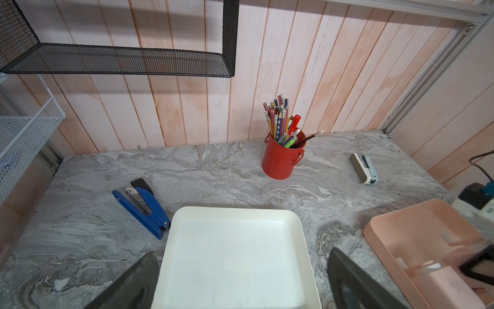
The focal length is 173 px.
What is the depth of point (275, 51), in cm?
44.5
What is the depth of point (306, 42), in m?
0.448
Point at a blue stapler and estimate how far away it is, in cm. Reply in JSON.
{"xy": [143, 206], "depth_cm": 37.1}
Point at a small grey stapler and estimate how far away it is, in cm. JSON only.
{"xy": [363, 169], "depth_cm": 50.5}
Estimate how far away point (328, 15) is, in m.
0.418
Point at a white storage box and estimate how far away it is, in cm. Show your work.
Pixel: (235, 254)
Edges: (163, 258), (308, 258)
Size in the image = 308 - 163 = 145 px
Physical size: about 27.1 cm
Distance = focal length * physical size / size in the image = 173 * 27.1 / 145 = 32.3 cm
